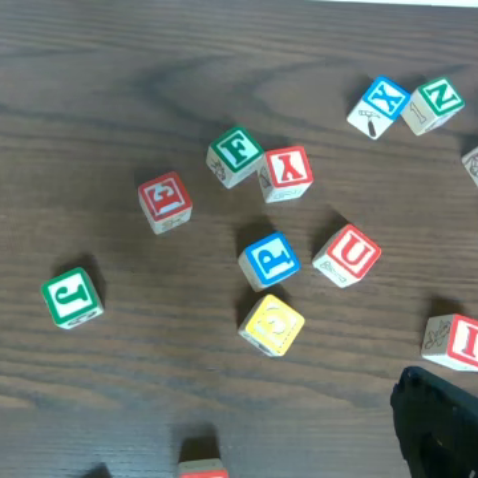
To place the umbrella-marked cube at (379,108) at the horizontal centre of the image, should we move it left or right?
Left
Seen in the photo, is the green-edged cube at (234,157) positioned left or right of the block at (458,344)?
Left
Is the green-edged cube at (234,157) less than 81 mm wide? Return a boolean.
True
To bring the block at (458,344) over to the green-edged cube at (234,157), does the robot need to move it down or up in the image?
Up
